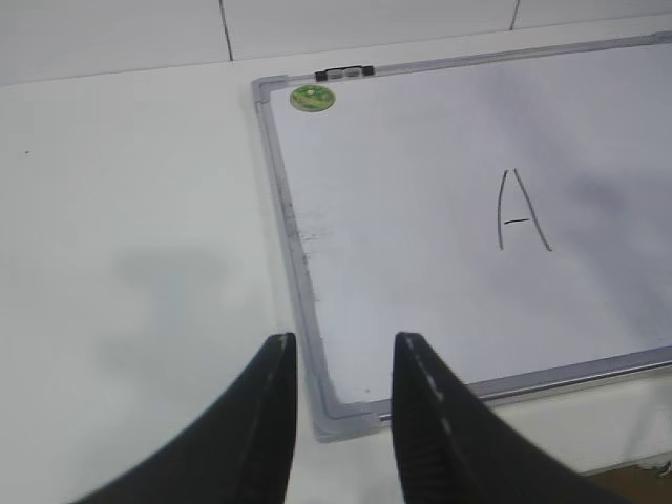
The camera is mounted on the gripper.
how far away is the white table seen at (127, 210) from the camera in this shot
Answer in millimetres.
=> 523 millimetres.
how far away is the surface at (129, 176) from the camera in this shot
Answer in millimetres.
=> 555 millimetres.
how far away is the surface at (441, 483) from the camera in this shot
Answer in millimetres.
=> 76 millimetres.
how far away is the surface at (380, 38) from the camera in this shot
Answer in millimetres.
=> 725 millimetres.
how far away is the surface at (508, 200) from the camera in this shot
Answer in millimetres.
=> 526 millimetres.
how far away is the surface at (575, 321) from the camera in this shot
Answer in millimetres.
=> 434 millimetres.
